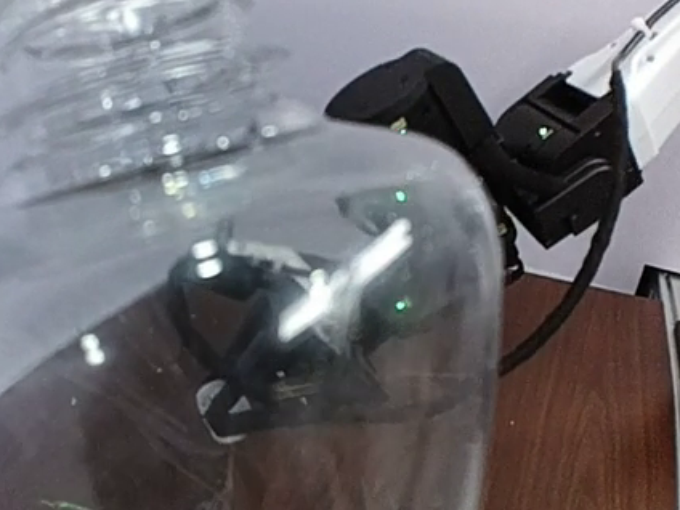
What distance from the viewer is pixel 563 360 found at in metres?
0.545

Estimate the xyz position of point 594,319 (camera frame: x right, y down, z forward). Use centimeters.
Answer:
(30.7, 7.8, 60.1)

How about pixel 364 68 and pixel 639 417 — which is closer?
pixel 639 417

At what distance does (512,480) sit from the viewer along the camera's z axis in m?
0.422

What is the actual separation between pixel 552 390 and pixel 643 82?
1.130ft

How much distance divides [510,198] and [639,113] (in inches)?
3.55

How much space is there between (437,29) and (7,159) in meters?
0.546

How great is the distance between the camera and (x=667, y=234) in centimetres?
65.5

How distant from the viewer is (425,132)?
0.817ft

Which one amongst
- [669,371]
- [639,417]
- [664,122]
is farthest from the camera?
[669,371]

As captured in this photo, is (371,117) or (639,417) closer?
(371,117)

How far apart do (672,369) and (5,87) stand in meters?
0.810

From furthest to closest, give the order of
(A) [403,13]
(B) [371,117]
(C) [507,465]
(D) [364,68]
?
1. (D) [364,68]
2. (A) [403,13]
3. (C) [507,465]
4. (B) [371,117]

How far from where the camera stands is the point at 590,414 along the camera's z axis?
477 millimetres

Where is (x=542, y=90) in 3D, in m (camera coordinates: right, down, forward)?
(0.122, -0.097, 0.298)

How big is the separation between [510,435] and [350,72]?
506 millimetres

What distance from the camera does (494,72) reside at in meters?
0.638

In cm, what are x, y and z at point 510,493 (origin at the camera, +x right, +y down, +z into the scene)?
(14.6, 19.9, 41.0)

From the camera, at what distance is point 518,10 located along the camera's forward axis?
58.7cm

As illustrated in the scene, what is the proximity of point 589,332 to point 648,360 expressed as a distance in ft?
0.259

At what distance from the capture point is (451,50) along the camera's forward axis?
25.42 inches

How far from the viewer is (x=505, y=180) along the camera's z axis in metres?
0.267

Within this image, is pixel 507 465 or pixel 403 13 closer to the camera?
pixel 507 465
